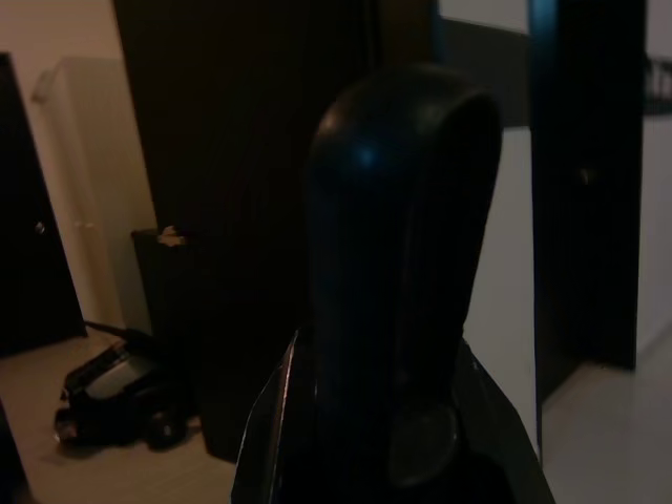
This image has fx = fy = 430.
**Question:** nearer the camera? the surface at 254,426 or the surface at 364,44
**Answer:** The surface at 254,426

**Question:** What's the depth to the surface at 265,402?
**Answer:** 3.0 in

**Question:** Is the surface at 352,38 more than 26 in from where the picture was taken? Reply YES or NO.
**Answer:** YES

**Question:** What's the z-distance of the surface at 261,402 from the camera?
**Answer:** 3.0 in

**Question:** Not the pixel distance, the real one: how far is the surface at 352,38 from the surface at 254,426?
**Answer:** 35.1 in

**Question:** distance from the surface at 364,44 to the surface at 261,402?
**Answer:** 34.9 in

